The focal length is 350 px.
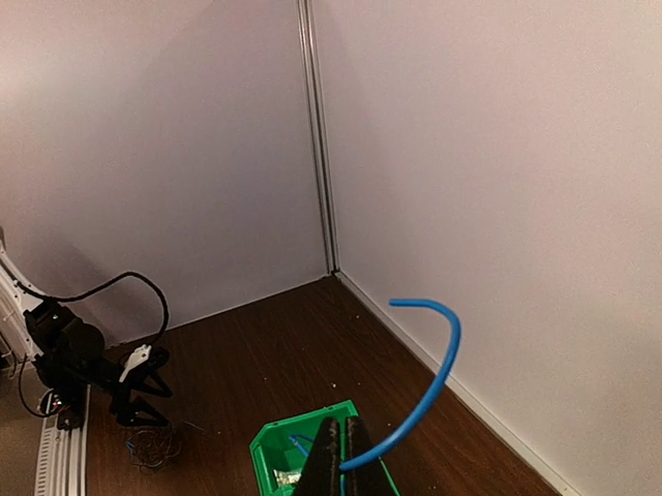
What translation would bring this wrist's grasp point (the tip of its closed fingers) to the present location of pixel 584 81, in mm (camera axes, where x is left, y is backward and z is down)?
(-254, -178, -224)

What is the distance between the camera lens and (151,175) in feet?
2.372

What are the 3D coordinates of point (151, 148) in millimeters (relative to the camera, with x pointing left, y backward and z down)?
(417, -699, -221)

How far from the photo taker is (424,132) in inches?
21.00

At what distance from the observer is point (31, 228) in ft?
2.011

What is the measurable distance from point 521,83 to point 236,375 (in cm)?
71.3

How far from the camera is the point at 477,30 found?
1.209ft

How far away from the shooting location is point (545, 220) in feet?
1.231

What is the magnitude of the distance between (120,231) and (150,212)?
91 millimetres

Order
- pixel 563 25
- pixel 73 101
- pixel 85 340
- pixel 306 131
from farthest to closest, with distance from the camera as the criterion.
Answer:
pixel 306 131 > pixel 73 101 > pixel 85 340 > pixel 563 25

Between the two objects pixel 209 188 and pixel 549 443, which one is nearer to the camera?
pixel 549 443

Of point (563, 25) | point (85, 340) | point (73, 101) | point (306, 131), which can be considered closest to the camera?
point (563, 25)

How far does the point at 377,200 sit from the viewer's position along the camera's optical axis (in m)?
0.733

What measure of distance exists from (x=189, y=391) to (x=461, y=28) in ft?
2.619

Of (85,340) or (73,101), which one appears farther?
(73,101)

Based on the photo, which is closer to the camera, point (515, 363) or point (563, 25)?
point (563, 25)

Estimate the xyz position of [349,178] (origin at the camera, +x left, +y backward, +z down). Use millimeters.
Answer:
(-31, -819, -160)

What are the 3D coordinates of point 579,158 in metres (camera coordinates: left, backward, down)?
(-0.263, -0.308, -0.094)

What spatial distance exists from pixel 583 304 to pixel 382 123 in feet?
1.521

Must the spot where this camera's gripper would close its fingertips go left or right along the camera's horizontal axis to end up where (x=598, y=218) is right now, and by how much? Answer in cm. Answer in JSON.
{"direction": "right", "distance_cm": 28.2}

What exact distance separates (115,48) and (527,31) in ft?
2.505

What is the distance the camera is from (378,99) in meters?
0.618

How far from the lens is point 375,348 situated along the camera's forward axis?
722 millimetres

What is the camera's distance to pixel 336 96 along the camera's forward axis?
750 mm

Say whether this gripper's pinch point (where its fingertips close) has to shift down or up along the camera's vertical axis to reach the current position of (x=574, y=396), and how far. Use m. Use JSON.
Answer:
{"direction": "down", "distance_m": 0.152}

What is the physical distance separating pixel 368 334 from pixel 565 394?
452 millimetres

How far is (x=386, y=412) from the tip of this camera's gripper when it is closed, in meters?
0.548
